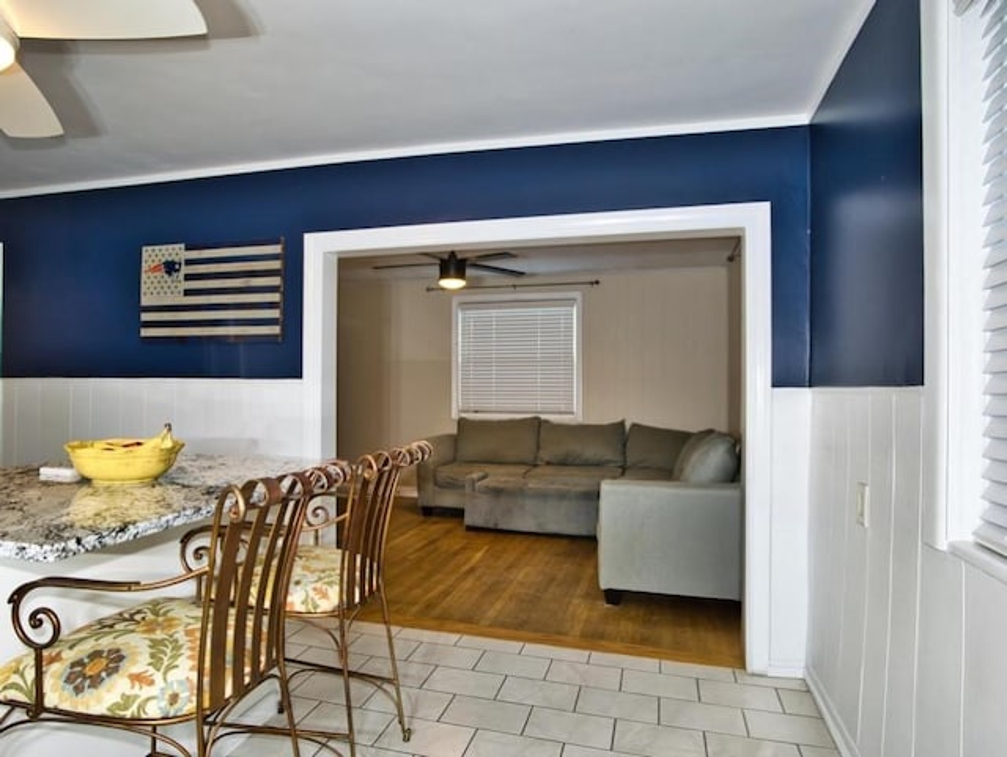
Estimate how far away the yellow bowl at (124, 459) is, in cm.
161.6
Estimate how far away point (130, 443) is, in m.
1.675
